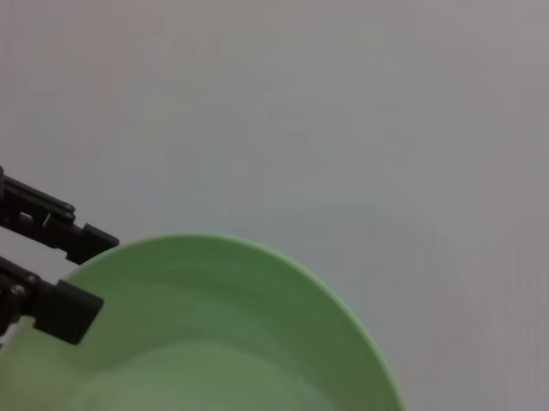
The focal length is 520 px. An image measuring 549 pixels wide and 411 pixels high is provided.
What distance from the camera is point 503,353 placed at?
1.407 ft

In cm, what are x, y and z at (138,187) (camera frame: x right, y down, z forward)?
(-13.8, -1.8, 50.6)

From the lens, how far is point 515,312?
0.43 m

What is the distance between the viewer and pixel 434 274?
0.45 metres

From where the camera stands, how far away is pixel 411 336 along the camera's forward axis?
44.4 cm

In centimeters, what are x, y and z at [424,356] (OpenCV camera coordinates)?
(12.1, 12.6, 44.0)

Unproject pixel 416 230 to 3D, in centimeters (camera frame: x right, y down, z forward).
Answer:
(11.9, 2.1, 45.6)

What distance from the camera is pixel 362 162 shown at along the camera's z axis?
0.47 m

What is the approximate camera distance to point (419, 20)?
0.48 meters

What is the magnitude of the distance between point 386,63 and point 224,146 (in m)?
0.17

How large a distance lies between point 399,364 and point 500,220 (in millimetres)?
150

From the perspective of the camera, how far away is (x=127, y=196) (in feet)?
1.66

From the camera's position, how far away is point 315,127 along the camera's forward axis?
1.588ft

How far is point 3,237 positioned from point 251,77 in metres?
0.29

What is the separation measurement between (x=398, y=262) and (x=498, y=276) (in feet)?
0.27

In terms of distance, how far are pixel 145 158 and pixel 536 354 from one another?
15.26 inches

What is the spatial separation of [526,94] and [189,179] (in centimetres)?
31.1

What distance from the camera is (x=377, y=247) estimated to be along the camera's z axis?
46.1cm
